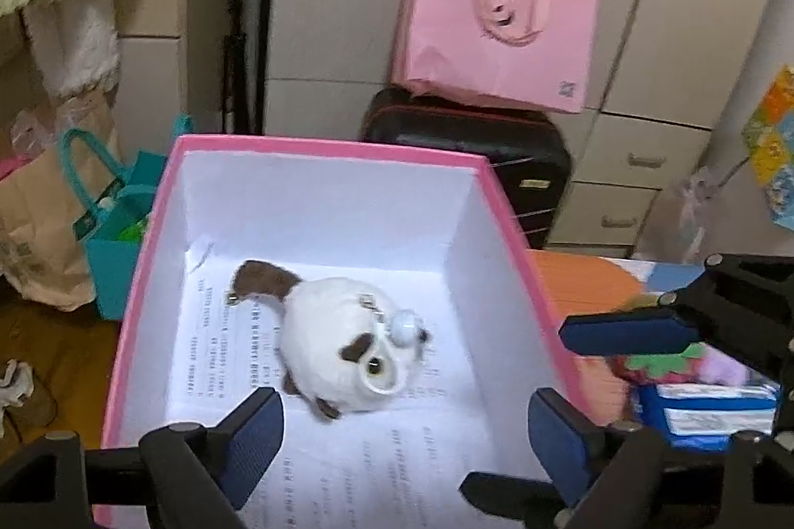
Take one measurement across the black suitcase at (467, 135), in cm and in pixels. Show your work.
Real span ≈ 36.1 cm
Endpoints: (390, 87), (561, 195)
Span in pixels = sqrt((561 - 390)^2 + (195 - 87)^2) = 202 px
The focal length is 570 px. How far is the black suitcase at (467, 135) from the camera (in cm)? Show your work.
Depth = focal length * real span / span in pixels = 570 * 36.1 / 202 = 101.9 cm
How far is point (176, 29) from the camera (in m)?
1.015
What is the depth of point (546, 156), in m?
0.942
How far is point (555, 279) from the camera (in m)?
0.482
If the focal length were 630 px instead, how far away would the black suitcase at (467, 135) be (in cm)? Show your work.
Depth = focal length * real span / span in pixels = 630 * 36.1 / 202 = 112.6 cm
